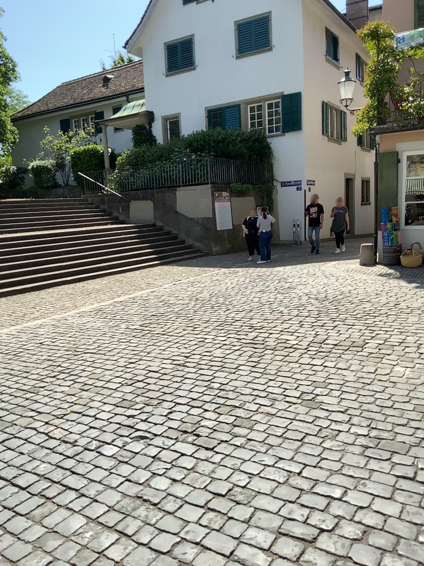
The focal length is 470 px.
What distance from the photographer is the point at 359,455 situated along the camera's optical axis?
2.88m

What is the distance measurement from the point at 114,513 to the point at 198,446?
76 cm

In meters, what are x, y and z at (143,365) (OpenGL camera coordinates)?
(-0.70, -0.84, -4.75)

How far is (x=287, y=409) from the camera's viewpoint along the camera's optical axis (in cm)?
358

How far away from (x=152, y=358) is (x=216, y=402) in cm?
134

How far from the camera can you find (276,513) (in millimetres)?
2424

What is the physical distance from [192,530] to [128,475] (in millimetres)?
672

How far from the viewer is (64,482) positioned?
2867 mm

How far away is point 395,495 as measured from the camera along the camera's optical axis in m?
2.48

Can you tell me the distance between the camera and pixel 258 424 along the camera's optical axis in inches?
134

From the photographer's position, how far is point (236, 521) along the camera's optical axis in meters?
2.38

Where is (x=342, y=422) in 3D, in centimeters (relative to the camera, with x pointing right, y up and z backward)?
(91, -99, -331)

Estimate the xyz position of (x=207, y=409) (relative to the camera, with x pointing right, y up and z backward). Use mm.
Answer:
(-41, -994, -3656)

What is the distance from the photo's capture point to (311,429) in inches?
128

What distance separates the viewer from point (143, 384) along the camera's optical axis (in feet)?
13.9
